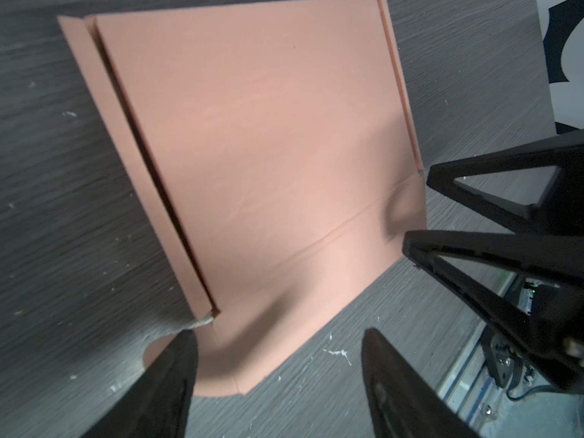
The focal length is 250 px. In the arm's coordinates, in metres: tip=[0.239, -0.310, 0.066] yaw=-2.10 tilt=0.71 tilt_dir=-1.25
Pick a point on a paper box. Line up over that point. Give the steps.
Paper box: at (253, 102)
Spot straight below the gripper: (257, 331)
Gap right in the picture ≈ -0.004 m
Gap up in the picture ≈ 0.088 m
Picture right, in the arm's axes = (cos(yaw), sin(yaw)) = (cos(-2.10), sin(-2.10)) = (-0.505, -0.863)
Picture up, in the arm's axes = (-sin(yaw), cos(yaw)) = (0.863, -0.505)
Move = gap right * picture right + gap up * picture up = -0.004 * (-0.505, -0.863) + 0.088 * (0.863, -0.505) = (0.078, -0.041) m
New position = tip + move = (0.239, -0.310) + (0.078, -0.041) = (0.317, -0.351) m
Distance to move = sqrt(0.078^2 + (-0.041)^2) = 0.088 m
Already lined up (within 0.02 m)? 0.088 >= 0.02, so no
